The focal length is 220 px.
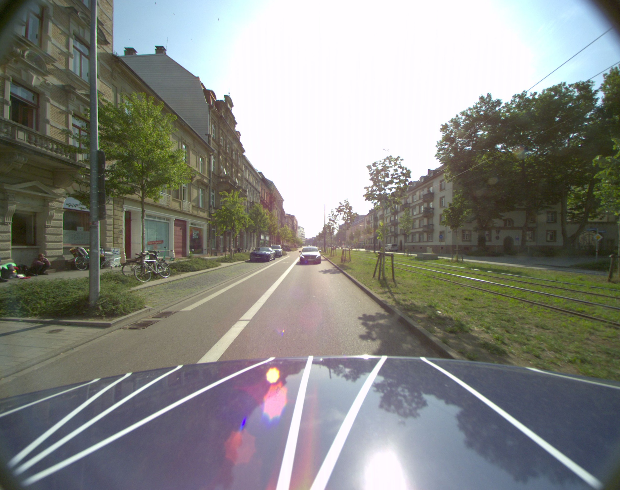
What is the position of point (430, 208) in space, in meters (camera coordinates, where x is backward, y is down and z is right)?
(-45.21, -8.10, 24.73)

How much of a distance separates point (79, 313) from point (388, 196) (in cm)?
970

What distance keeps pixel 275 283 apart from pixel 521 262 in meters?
24.2

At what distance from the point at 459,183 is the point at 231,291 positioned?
42.1 meters

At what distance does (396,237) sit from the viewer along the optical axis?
63.3 metres

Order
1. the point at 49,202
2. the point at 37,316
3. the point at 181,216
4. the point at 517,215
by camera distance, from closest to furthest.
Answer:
the point at 37,316, the point at 49,202, the point at 181,216, the point at 517,215

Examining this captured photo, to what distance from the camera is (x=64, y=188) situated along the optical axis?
9935 mm

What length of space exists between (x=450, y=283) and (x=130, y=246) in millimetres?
19022

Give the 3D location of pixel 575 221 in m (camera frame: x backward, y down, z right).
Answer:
(-32.83, -3.94, 39.88)

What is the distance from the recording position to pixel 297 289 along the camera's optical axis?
8.39 meters

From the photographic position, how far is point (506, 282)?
940cm

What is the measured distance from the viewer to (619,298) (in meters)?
6.62

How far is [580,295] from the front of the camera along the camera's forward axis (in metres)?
6.98

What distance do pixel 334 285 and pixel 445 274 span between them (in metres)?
7.49

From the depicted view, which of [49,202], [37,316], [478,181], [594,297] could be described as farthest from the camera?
[478,181]

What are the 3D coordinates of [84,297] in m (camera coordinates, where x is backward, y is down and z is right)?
(-4.76, 1.09, -4.95)

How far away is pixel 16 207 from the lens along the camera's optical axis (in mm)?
8480

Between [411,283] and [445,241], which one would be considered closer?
[411,283]

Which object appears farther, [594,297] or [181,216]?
[181,216]

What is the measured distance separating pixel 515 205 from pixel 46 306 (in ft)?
140

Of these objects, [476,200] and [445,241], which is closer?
[476,200]

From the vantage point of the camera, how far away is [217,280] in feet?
35.0

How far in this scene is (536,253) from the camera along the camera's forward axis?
29.8 meters
